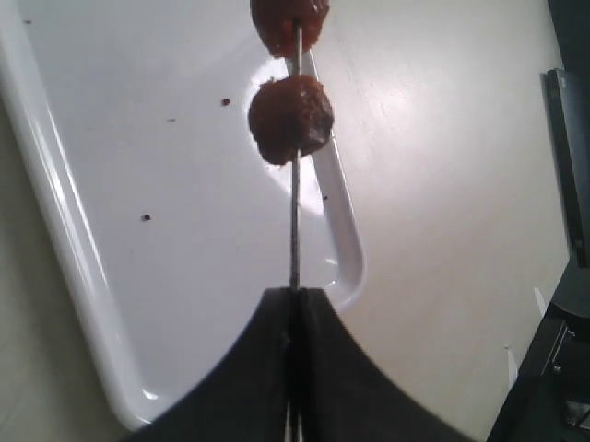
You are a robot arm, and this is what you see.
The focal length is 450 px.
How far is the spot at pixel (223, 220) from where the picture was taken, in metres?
approximately 0.260 m
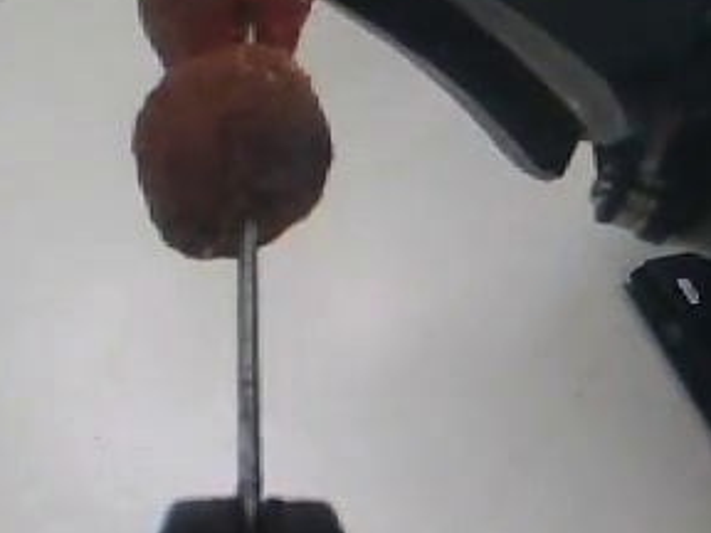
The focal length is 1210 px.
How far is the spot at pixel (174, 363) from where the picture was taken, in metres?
approximately 0.402 m
